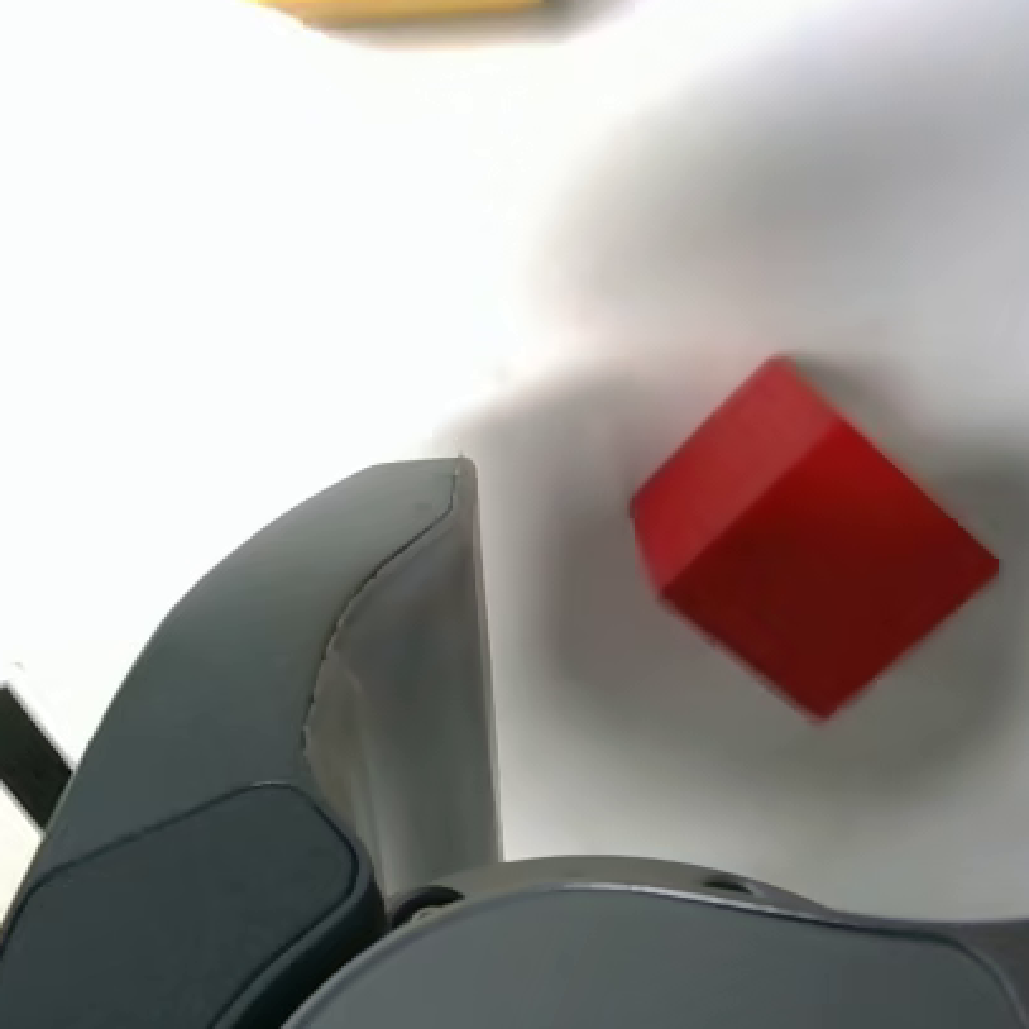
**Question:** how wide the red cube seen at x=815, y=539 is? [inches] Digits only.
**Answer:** 2.1

